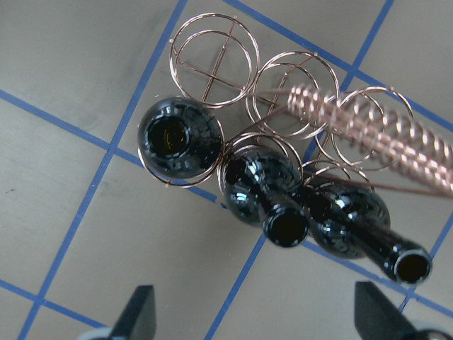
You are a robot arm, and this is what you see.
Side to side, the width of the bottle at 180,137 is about 0.07 meters.
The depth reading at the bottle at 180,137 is 0.26 meters.
